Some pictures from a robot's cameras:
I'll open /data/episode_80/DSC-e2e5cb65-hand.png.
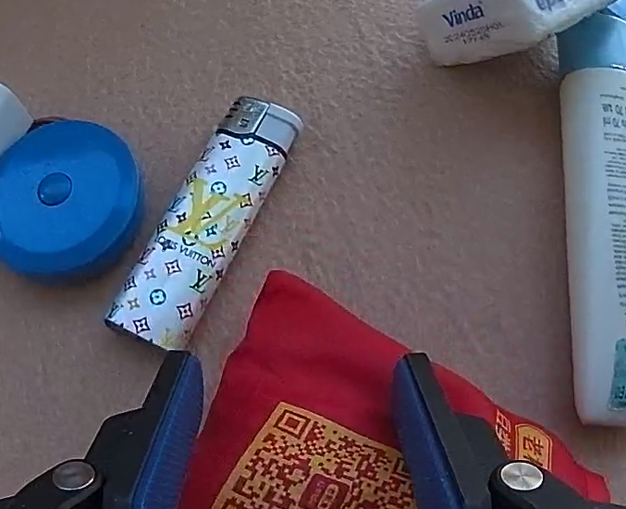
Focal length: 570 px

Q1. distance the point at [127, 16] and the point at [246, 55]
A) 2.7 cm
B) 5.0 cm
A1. B

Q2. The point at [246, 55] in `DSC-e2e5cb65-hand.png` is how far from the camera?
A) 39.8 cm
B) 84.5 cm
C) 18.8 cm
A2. C

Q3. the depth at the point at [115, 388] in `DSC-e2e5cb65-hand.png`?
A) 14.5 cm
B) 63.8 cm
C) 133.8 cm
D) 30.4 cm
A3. A

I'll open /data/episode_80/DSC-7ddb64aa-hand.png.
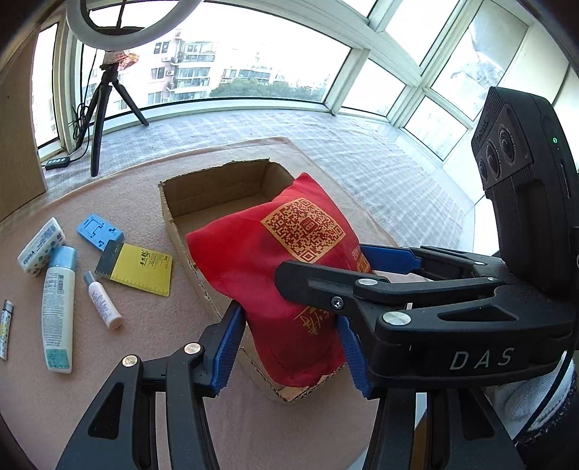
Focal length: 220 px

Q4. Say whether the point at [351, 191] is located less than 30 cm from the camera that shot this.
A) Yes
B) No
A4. B

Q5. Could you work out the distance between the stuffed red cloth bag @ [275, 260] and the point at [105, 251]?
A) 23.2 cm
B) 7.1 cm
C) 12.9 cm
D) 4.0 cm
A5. A

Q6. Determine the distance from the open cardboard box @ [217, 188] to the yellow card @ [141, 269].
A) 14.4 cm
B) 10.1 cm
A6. A

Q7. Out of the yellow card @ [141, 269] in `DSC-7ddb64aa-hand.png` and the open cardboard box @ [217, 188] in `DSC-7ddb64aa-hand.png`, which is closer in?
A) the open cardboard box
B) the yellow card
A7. B

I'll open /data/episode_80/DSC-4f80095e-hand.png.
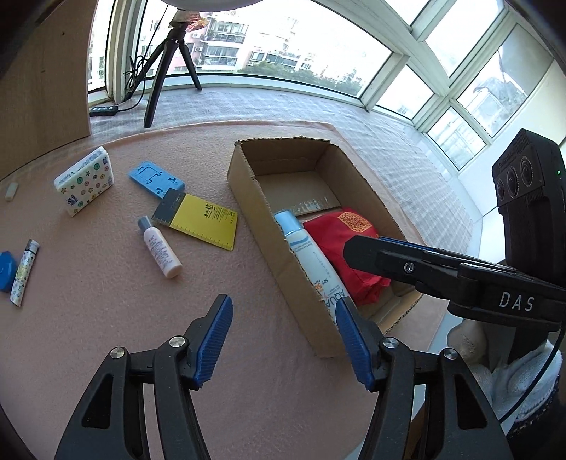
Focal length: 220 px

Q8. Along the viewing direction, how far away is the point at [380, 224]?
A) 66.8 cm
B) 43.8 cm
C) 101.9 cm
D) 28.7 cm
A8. D

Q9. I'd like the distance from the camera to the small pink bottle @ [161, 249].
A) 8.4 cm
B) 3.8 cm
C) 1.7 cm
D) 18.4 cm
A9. D

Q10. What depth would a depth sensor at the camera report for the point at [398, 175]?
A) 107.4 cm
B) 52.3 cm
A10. B

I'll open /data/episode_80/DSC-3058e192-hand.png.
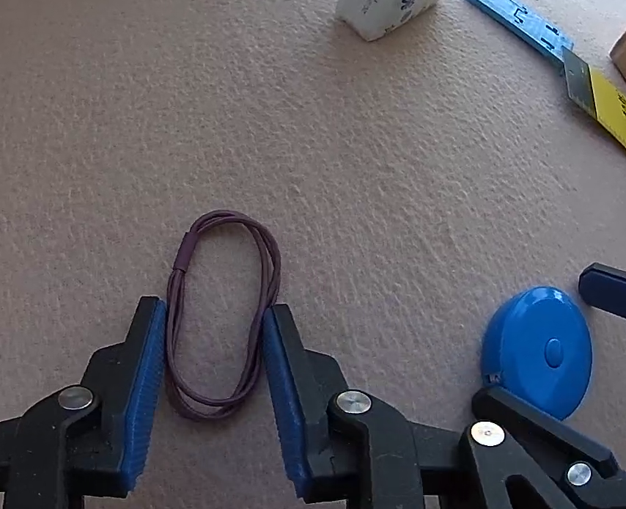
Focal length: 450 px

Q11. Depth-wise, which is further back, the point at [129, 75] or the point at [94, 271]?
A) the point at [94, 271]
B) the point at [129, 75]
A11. B

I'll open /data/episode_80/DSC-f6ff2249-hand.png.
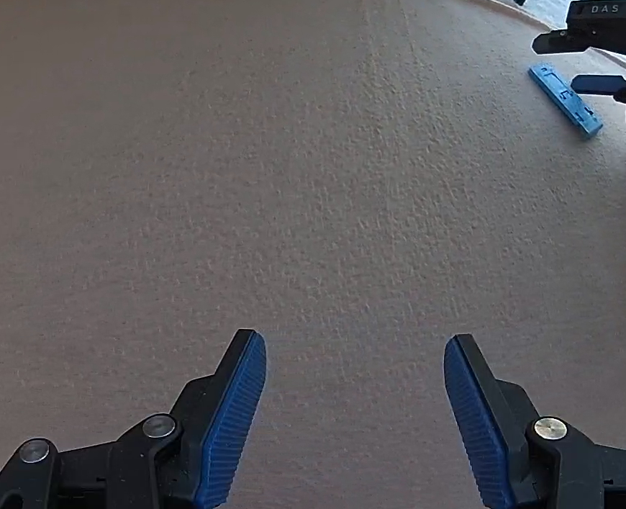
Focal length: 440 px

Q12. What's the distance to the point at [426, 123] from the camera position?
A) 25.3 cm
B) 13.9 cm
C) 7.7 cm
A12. A

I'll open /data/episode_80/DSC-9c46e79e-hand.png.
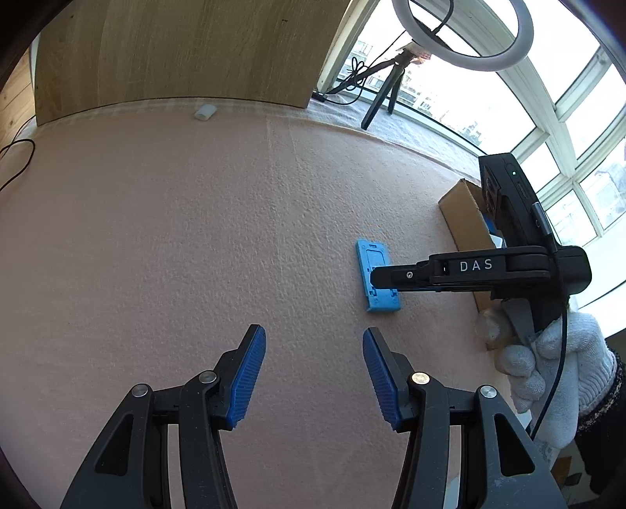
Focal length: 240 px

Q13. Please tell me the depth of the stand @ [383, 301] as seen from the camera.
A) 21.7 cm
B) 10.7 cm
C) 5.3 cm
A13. A

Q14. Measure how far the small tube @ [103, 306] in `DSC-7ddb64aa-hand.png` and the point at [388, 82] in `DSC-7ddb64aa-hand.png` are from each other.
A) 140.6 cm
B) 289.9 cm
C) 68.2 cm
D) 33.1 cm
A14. A

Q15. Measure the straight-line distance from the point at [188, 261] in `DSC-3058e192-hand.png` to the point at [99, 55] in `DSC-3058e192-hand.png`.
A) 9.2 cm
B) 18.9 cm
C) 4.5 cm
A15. A

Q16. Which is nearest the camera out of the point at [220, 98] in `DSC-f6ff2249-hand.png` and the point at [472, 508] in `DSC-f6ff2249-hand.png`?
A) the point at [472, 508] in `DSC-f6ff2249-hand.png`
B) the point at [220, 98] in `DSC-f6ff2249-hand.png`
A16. A

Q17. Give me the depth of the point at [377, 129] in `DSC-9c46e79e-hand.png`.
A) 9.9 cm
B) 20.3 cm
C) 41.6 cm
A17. C

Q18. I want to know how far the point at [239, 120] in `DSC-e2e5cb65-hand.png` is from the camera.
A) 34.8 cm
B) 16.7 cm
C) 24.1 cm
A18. B

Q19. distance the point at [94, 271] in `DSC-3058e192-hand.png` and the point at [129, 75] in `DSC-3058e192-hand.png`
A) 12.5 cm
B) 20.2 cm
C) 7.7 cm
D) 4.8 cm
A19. C

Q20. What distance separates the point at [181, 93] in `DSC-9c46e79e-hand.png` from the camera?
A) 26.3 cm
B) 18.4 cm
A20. A

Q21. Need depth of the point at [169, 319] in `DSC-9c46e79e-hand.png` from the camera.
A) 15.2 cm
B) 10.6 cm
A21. A

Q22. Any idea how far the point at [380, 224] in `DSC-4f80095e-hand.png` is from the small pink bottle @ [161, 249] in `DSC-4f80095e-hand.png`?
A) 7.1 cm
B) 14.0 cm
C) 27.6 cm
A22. C

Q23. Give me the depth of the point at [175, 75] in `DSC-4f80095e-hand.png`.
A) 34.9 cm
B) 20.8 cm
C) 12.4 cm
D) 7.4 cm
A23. A

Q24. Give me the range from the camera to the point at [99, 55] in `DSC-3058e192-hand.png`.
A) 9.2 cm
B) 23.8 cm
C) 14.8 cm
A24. C

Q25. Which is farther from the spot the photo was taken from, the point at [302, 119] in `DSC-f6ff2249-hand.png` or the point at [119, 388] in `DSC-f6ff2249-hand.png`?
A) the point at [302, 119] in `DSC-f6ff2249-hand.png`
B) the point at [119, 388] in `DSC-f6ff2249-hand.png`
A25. A

